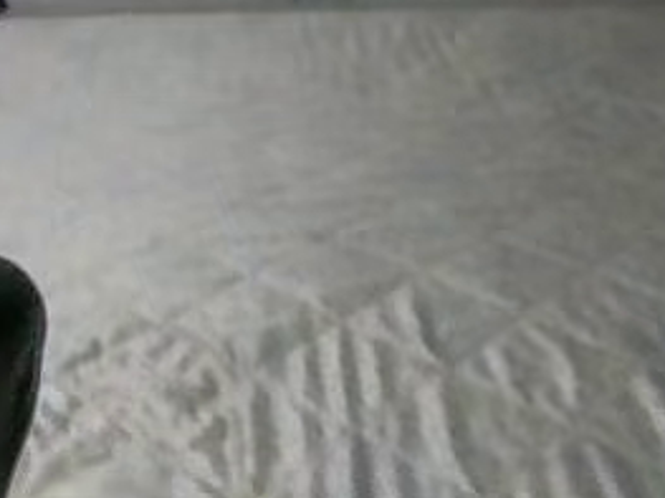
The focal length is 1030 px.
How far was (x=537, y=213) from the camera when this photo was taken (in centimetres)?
93.8

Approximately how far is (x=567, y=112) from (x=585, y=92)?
6.3 centimetres

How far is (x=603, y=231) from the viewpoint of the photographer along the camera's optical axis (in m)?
0.911

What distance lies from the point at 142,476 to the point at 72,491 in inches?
1.70

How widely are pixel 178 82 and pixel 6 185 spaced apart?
0.308 m

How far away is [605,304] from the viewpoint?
0.807 meters

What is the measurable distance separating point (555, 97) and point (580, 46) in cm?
18.2

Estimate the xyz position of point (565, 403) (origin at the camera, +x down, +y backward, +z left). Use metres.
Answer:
(0.104, -0.698, -0.156)

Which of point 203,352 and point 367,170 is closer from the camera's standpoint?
point 203,352

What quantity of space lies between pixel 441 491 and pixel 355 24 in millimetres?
916

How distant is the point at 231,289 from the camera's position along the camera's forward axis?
2.689 ft

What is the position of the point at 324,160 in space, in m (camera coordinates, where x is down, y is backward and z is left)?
(-0.088, -1.032, 0.008)

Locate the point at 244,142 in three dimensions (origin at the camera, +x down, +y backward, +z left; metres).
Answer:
(-0.109, -1.069, 0.092)

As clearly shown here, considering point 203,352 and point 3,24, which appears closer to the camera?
point 203,352

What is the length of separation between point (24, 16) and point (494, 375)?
987 mm

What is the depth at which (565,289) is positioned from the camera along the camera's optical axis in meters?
0.825

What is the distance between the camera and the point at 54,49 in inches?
51.99

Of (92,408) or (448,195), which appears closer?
(92,408)

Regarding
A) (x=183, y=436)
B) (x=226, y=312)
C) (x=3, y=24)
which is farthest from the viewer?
(x=3, y=24)

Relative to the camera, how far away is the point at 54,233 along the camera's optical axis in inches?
35.39

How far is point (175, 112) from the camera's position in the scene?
113.7 cm

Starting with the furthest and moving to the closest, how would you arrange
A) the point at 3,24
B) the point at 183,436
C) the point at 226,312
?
1. the point at 3,24
2. the point at 226,312
3. the point at 183,436

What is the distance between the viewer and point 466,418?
26.87 inches
